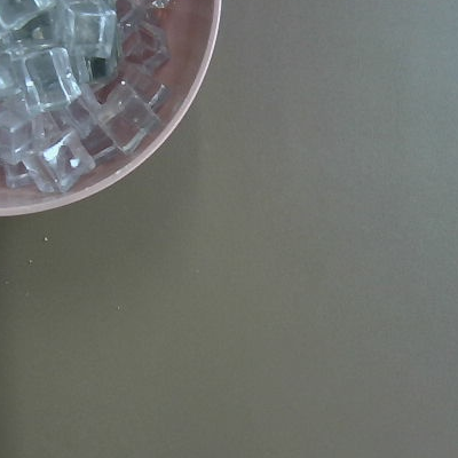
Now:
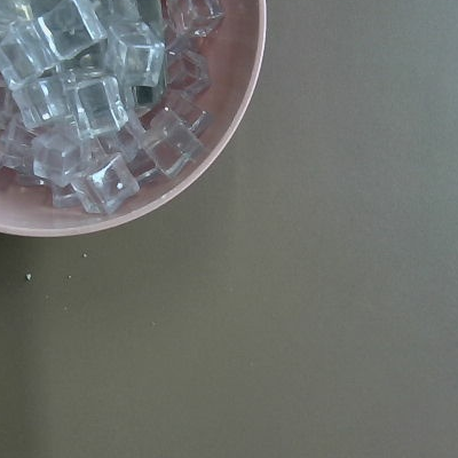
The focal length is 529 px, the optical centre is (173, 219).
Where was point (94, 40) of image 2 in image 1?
[40, 8]
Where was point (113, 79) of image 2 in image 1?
[63, 50]
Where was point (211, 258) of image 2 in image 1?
[176, 239]
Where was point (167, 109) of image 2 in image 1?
[124, 83]
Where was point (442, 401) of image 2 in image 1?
[412, 378]
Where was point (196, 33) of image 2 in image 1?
[153, 4]
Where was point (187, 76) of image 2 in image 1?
[145, 49]
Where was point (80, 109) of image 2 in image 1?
[29, 82]
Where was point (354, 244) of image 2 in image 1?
[322, 222]
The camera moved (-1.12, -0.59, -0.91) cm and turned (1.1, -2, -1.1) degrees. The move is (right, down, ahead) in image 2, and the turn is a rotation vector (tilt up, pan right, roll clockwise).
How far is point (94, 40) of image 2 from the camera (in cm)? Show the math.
Match in image 1: (40, 8)
Lens distortion: small
Without the rotation = (40, 8) rotated by (-1.1, 2, 1.1) degrees = (64, 19)
Parallax in x = 64 - 94 = -30 px
Pixels from centre = 64 - 173 = -109 px
Depth = (focal length × move right - pixels from centre × move ahead) / parallax = (529 × (-1.12) - (-109) × (-0.91)) / (-30) = (-592.48 - 99.19) / (-30) = -691.67 / (-30) = 23.1 cm
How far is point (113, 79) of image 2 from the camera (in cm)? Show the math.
Match in image 1: (63, 50)
Lens distortion: small
Without the rotation = (63, 50) rotated by (-1.1, 2, 1.1) degrees = (86, 60)
Parallax in x = 86 - 113 = -27 px
Pixels from centre = 86 - 173 = -87 px
Depth = (focal length × move right - pixels from centre × move ahead) / parallax = (529 × (-1.12) - (-87) × (-0.91)) / (-27) = (-592.48 - 79.17) / (-27) = -671.65 / (-27) = 24.9 cm
